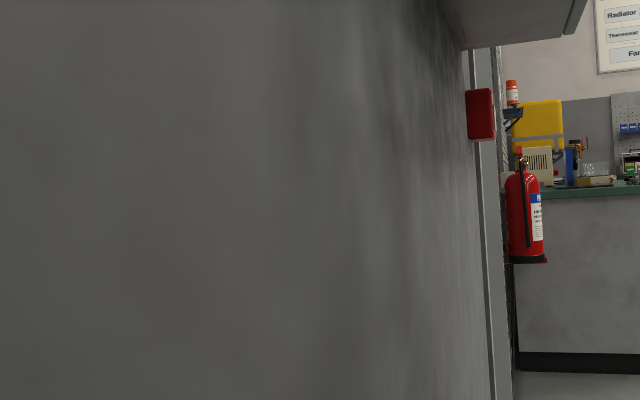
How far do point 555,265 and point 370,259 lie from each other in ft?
8.675

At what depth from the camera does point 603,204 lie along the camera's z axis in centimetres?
265.4

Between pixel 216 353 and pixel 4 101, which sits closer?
pixel 4 101

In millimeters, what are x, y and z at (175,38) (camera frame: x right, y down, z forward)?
(-35, -40, 145)

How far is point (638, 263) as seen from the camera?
103.13 inches

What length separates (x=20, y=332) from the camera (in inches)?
3.75

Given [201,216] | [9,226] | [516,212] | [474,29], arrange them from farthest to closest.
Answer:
[516,212] > [474,29] > [201,216] > [9,226]

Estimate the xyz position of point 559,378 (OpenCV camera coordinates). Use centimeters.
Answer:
(108.4, 80.8, 268.2)

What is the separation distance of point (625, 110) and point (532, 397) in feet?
16.614

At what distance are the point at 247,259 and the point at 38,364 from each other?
0.269 ft

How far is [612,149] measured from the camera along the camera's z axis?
659.1cm

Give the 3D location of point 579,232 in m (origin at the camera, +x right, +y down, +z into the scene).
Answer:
(1.178, 0.148, 2.690)

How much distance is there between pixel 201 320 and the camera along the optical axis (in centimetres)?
14.9

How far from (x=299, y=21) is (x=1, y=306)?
6.72 inches

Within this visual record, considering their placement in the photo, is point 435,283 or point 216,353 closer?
point 216,353

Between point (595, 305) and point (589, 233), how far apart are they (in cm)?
32.7

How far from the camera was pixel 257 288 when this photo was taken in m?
0.181

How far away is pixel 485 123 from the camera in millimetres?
1029

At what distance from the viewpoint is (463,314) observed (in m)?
0.783

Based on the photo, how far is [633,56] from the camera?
6.474 m

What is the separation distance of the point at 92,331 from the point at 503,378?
2.440 metres

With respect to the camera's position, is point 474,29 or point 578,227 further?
point 578,227

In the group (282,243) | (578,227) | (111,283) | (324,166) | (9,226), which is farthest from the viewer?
(578,227)
